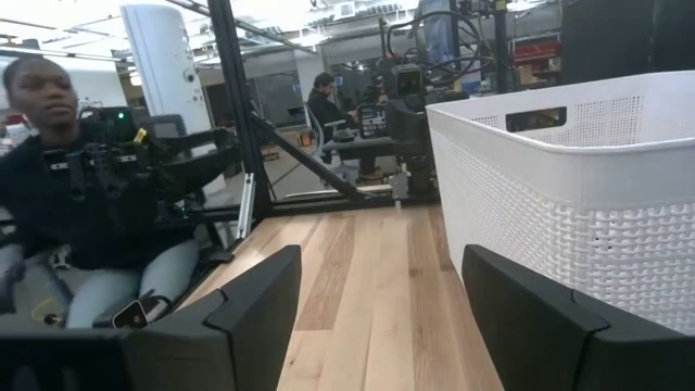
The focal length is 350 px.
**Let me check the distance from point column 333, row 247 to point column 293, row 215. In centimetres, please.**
around 22.0 centimetres

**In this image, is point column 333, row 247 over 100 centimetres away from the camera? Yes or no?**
no

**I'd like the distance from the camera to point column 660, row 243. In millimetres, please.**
around 146 millimetres

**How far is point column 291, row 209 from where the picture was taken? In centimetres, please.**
around 82.1 centimetres

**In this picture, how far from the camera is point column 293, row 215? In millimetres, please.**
around 800 millimetres

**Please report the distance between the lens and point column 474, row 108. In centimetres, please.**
around 46.8 centimetres

